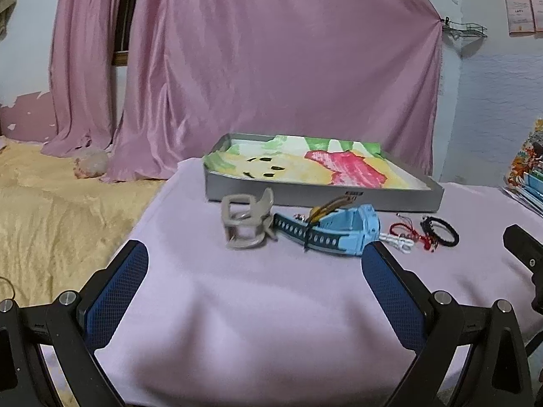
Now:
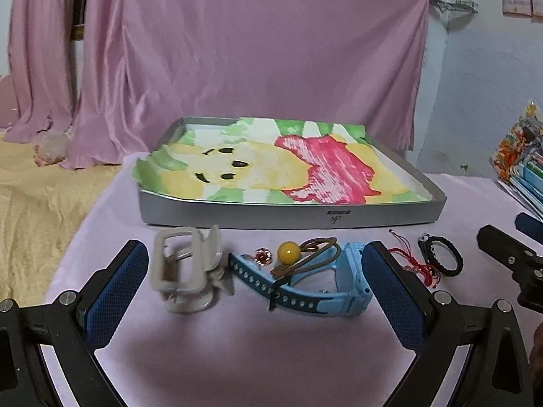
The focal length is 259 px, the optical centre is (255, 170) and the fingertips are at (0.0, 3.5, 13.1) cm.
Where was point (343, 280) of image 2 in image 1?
[357, 223]
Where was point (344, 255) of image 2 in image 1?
[357, 212]
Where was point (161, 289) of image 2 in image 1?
[230, 224]
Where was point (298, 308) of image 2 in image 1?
[325, 246]
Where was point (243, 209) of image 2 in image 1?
[284, 187]
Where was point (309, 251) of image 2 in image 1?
[332, 212]
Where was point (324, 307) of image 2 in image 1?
[343, 243]
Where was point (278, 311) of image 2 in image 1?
[310, 251]
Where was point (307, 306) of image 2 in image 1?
[331, 243]
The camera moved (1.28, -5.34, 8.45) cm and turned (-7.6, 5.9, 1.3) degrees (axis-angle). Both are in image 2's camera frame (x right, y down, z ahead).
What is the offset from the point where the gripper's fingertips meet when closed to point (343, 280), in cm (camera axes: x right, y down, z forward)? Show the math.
Same point in image 1: (357, 223)
Lens distortion: large, but it has little effect on this depth
Corrected for the turn = (357, 223) rotated by (7.6, -5.9, -1.3) degrees = (327, 185)
Parallax in y = 185 − 280 = -95 px
Pixels from centre = 185 − 170 = 15 px
Depth = (focal length × move down − pixels from centre × move ahead) / parallax = (259 × (-5.34) − 15 × 8.45) / (-95) = (-1383.06 − 126.75) / (-95) = -1509.81 / (-95) = 15.9 cm
Right of the camera ≈ 6.1 cm
Down from the camera ≈ 7.6 cm
From the fingertips = (right, down, depth) − fingertips = (6.1, 7.6, 15.9) − (0.0, 3.5, 13.1) = (6.1, 4.1, 2.8) cm
Between the fingers? no
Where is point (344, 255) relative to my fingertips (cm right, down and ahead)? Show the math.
Same point in image 1: (357, 212)
Lens distortion: small
Corrected for the turn = (357, 212) rotated by (7.6, -5.9, -1.3) degrees = (327, 175)
Parallax in y = 175 − 255 = -80 px
Pixels from centre = 175 − 170 = 5 px
Depth = (focal length × move down − pixels from centre × move ahead) / parallax = (259 × (-5.34) − 5 × 8.45) / (-80) = (-1383.06 − 42.25) / (-80) = -1425.31 / (-80) = 17.8 cm
Right of the camera ≈ 6.7 cm
Down from the camera ≈ 6.4 cm
From the fingertips = (right, down, depth) − fingertips = (6.7, 6.4, 17.8) − (0.0, 3.5, 13.1) = (6.7, 2.9, 4.7) cm
Between the fingers? no
